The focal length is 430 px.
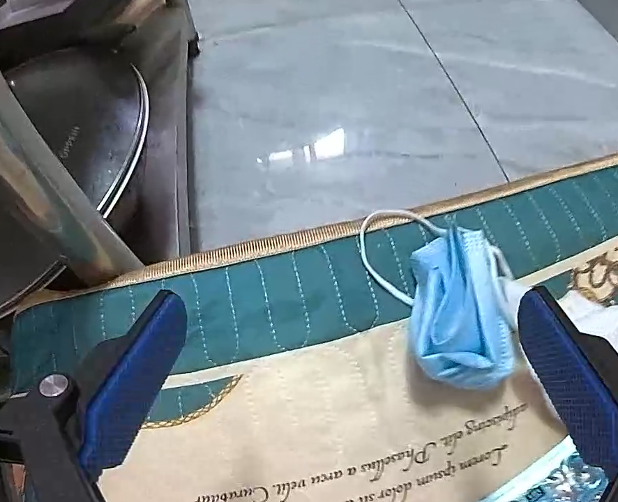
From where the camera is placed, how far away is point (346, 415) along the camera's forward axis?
0.658ft

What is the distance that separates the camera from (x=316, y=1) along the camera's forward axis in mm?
759

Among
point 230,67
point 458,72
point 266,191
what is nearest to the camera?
point 266,191

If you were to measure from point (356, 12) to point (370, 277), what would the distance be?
688mm

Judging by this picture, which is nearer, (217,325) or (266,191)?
(217,325)

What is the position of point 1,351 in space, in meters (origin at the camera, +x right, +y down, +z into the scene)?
(-0.307, 0.114, 0.342)

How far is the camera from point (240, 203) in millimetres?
546

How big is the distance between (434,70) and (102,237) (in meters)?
0.590

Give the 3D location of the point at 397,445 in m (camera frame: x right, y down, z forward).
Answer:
(0.040, 0.096, 0.191)

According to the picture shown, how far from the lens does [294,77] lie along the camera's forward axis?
2.137 ft

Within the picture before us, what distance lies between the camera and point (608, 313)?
0.531 feet

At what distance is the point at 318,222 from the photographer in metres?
0.524

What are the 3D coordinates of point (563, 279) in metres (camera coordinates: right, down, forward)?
(0.144, 0.022, 0.216)

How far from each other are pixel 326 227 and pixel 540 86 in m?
0.572

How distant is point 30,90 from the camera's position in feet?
1.156

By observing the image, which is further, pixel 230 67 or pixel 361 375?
pixel 230 67

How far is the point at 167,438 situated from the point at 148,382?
0.135 meters

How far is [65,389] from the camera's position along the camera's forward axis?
7.1 centimetres

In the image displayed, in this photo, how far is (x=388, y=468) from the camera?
186mm

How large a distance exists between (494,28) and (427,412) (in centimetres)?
75.6

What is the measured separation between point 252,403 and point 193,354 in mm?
40

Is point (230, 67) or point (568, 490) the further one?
point (230, 67)

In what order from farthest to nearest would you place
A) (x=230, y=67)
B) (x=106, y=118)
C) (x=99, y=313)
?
1. (x=230, y=67)
2. (x=106, y=118)
3. (x=99, y=313)
